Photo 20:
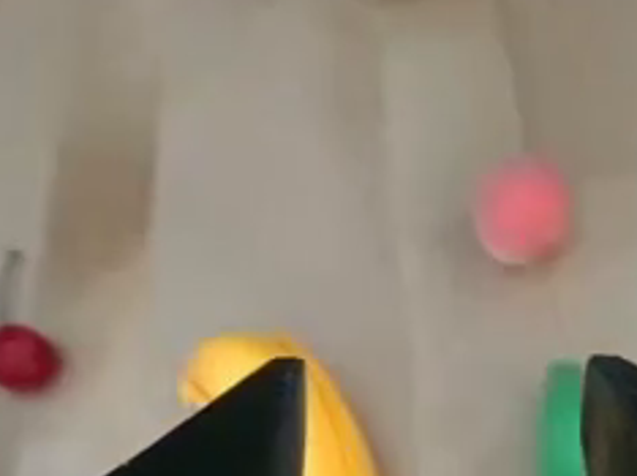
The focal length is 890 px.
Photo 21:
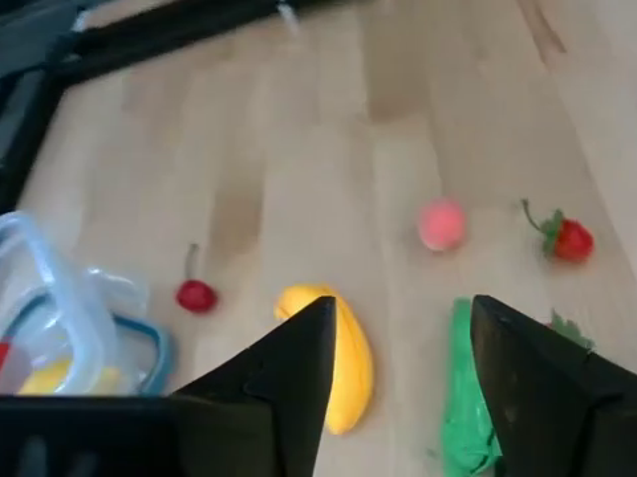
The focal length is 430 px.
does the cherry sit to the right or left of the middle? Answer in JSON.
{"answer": "left"}
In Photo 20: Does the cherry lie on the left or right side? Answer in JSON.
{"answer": "left"}
